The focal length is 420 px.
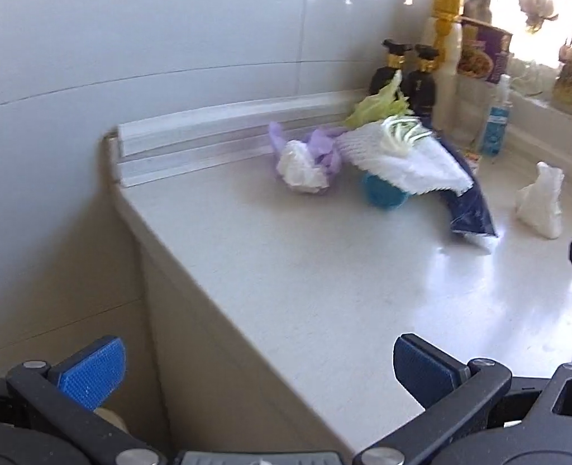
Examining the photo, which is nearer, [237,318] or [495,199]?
[237,318]

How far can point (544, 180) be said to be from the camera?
38.3cm

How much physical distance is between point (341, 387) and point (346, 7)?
0.459m

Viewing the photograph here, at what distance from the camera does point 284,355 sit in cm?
21.5

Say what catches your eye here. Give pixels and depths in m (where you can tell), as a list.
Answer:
- foam net (405, 162)
- wrapper (467, 205): 0.365 m
- tissue (542, 200): 0.382 m

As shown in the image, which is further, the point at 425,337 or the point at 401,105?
the point at 401,105

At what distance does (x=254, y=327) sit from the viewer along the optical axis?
0.228 meters

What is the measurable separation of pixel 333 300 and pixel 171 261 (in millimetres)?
114

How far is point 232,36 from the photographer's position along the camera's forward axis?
1.247 ft

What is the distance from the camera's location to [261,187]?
370 mm

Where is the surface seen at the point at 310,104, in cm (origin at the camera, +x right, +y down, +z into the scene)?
(3.2, -16.1, 49.0)

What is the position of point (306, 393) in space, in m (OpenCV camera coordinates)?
(0.011, 0.082, 0.197)

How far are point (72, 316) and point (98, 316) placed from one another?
3.3 cm

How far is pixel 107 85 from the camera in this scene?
315 millimetres

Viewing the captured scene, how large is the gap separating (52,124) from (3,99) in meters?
0.053

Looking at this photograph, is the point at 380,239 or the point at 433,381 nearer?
the point at 433,381

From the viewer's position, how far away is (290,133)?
1.623ft

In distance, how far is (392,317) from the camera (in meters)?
0.254
